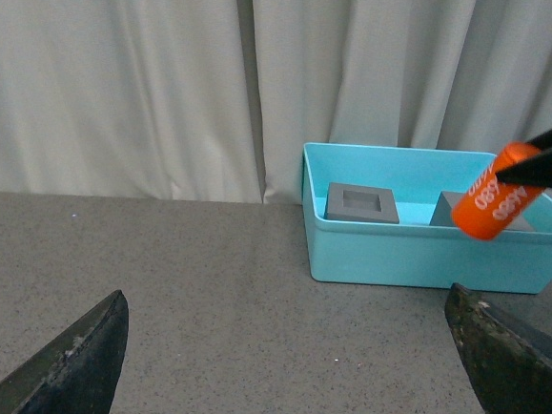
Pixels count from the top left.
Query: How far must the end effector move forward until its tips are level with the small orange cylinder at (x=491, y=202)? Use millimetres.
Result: Estimated 226 millimetres.
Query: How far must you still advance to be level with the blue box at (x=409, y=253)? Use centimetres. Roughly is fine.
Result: Something like 31 centimetres.
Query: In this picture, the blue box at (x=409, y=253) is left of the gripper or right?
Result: My answer: right.
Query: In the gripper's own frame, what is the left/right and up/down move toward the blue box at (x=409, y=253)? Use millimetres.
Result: Aligning the claw with the blue box at (x=409, y=253) in the end effector's frame takes 189 millimetres right and 188 millimetres down.
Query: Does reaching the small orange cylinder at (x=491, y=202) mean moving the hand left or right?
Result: Right.
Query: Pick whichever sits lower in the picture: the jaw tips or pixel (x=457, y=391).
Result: Pixel (x=457, y=391) is lower in the picture.
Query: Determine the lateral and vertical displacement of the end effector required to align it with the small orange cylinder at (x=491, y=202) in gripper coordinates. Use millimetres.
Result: Move the gripper 210 millimetres right and 81 millimetres down.
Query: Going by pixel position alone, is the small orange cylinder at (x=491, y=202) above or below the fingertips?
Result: The small orange cylinder at (x=491, y=202) appears above the fingertips in the image.
